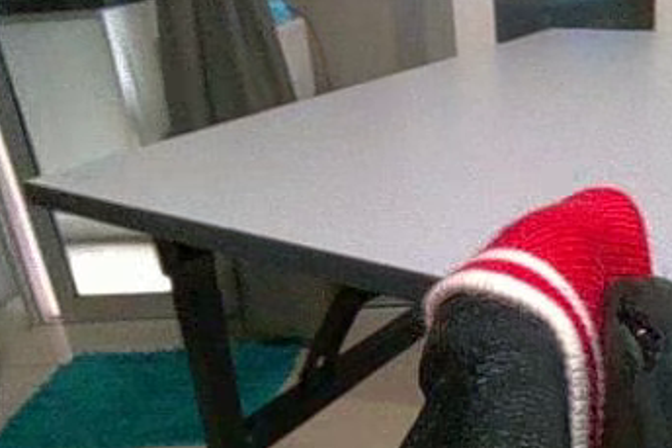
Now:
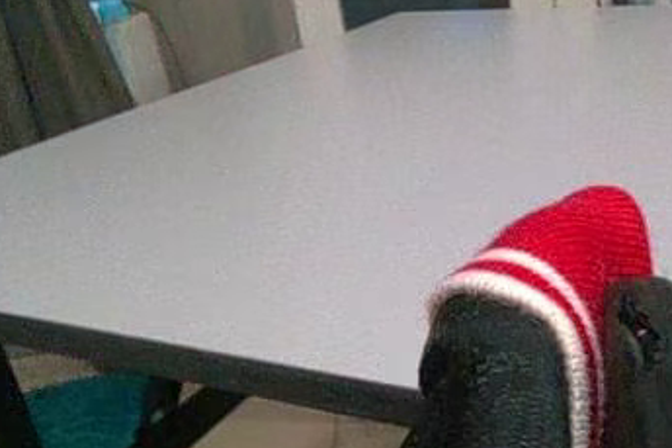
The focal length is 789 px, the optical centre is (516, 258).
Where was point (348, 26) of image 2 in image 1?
[500, 39]
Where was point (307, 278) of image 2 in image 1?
hidden
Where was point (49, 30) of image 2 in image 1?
[231, 26]
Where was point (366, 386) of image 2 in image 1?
hidden
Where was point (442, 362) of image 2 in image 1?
on the gripper
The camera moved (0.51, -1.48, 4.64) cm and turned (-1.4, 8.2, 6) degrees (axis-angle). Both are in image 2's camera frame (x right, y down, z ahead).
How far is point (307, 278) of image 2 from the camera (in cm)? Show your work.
Same point in image 1: hidden, so can't triangulate
Estimated depth ≈ 37.7 cm
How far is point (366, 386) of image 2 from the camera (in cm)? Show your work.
Same point in image 1: hidden, so can't triangulate
Estimated depth ≈ 30.2 cm
